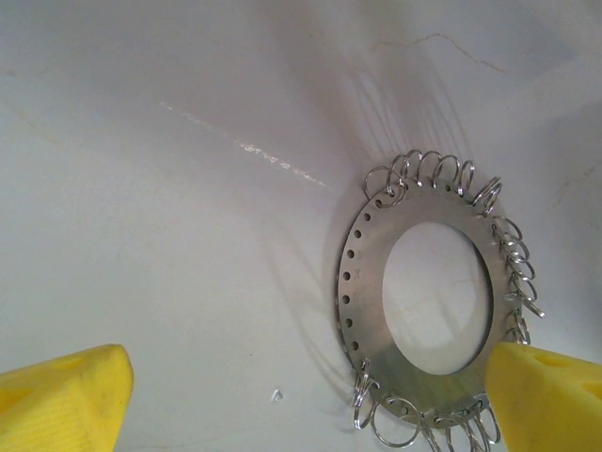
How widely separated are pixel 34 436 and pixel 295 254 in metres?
0.12

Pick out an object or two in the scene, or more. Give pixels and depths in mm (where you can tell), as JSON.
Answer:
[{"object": "desk", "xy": [168, 234], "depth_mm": 152}, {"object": "keyring", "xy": [361, 282]}]

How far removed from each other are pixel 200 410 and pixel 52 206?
0.10 m

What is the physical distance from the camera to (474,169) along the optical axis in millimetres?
244

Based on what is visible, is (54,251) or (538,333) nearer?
(54,251)

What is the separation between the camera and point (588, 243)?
29.3 centimetres

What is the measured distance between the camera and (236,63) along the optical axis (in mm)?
178

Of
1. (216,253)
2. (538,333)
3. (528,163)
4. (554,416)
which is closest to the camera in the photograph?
(554,416)

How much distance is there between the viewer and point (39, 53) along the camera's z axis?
0.14m

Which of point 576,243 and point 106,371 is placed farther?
point 576,243

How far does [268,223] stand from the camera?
17.3cm

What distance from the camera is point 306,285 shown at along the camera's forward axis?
0.580 feet

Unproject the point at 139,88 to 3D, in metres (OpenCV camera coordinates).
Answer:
(-0.069, -0.058, 0.156)

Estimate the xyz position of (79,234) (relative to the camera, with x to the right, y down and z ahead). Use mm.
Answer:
(-84, 4, 138)

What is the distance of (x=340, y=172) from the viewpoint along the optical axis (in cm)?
19.6

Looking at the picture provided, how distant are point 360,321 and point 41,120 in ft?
0.53

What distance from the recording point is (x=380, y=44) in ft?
0.73

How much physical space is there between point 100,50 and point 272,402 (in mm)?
165
